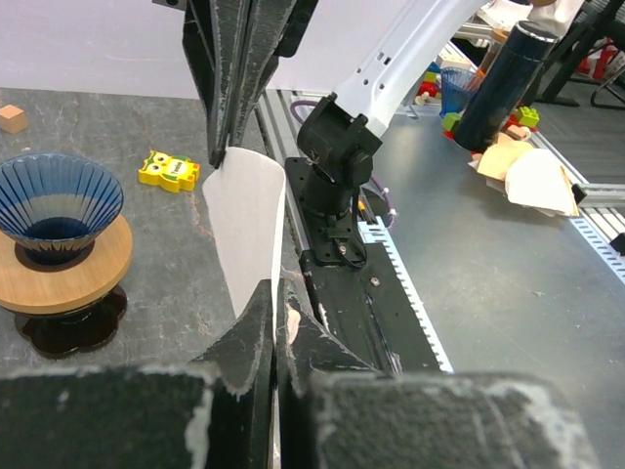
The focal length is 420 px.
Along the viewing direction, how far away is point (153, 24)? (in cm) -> I'd say 63.0 centimeters.
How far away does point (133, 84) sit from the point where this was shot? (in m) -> Approximately 0.680 meters.
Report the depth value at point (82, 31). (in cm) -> Approximately 60.8 centimeters.
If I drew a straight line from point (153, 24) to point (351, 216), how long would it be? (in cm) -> Roughly 42.4 centimeters.
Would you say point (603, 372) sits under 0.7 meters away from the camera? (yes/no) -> Yes.
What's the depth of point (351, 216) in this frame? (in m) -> About 0.559 meters.
